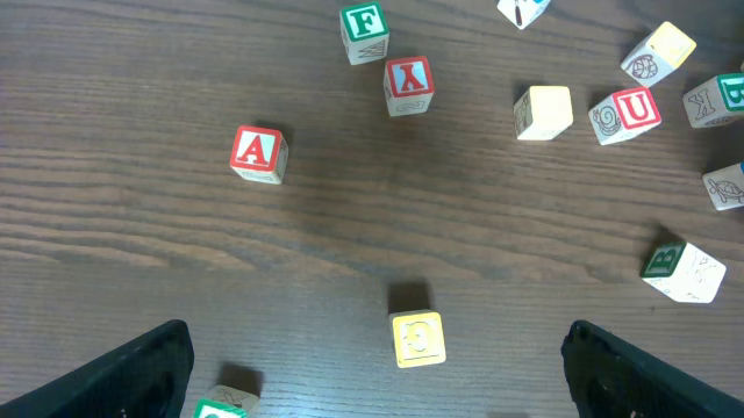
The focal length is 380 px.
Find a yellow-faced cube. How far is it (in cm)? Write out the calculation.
Position in the image: (414, 325)
Edge pixels: (414, 311), (421, 365)
Size in the image = sqrt((421 - 414)^2 + (365 - 311)^2) = 54 px
Physical size: about 3.2 cm
Depth = focal length * physical size / size in the image = 380 * 3.2 / 54 = 22.5 cm
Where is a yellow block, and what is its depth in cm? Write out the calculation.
Position in the image: (670, 42)
Edge pixels: (655, 30), (687, 57)
Size in the image = sqrt((687 - 655)^2 + (57 - 30)^2) = 42 px
Physical size: about 3.1 cm
Depth = focal length * physical size / size in the image = 380 * 3.1 / 42 = 28.0 cm
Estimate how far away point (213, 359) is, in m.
0.250
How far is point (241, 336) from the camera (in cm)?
25.4
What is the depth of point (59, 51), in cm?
29.0
